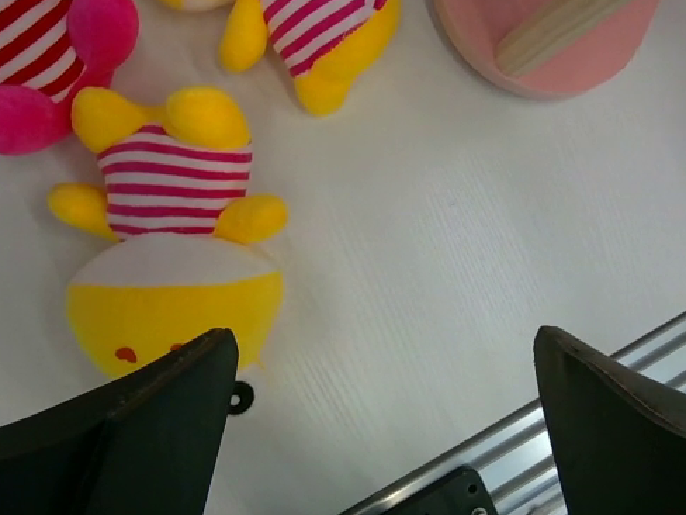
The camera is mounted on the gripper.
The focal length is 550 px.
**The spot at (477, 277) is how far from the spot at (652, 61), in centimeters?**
That's roughly 24cm.

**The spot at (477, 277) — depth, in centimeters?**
41cm or so.

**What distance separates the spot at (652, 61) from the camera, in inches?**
17in.

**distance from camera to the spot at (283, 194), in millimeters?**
I'd estimate 386mm.

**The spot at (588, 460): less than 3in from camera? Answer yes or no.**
No.

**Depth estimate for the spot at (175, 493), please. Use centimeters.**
11cm from the camera.

